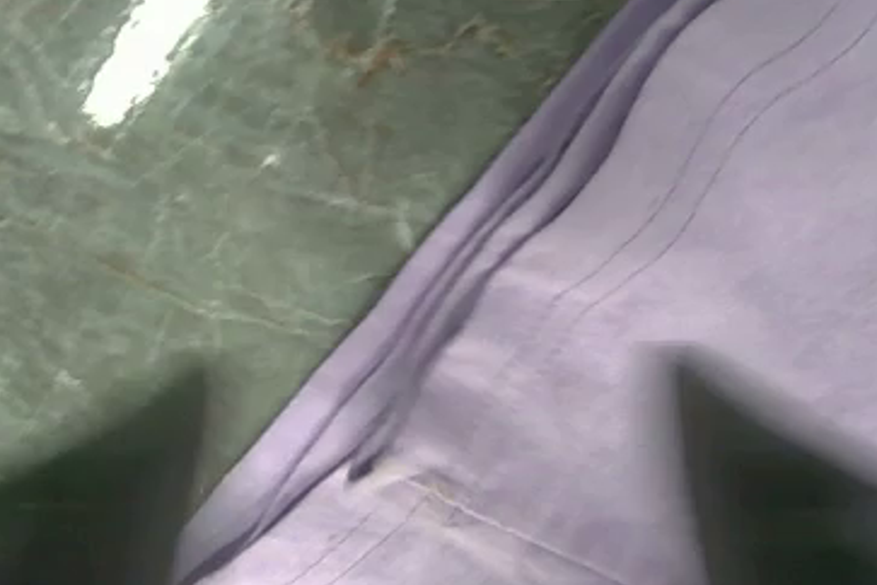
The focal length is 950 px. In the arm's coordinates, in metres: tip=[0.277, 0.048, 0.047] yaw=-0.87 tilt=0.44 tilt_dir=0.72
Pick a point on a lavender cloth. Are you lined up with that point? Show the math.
Lavender cloth: pixel (803, 172)
Going straight down, the gripper lands at: (440, 271)
Gap right in the picture ~ 0.066 m
Gap up in the picture ~ 0.020 m
Picture right, in the arm's axes = (cos(yaw), sin(yaw)) = (cos(-0.87), sin(-0.87)) = (0.645, -0.764)
Picture up, in the arm's axes = (-sin(yaw), cos(yaw)) = (0.764, 0.645)
Move = gap right * picture right + gap up * picture up = 0.066 * (0.645, -0.764) + 0.020 * (0.764, 0.645) = (0.058, -0.038) m
New position = tip + move = (0.277, 0.048) + (0.058, -0.038) = (0.335, 0.010) m
Distance to move = sqrt(0.058**2 + (-0.038)**2) = 0.069 m
Lined up (within 0.02 m)? 0.069 >= 0.02, so no
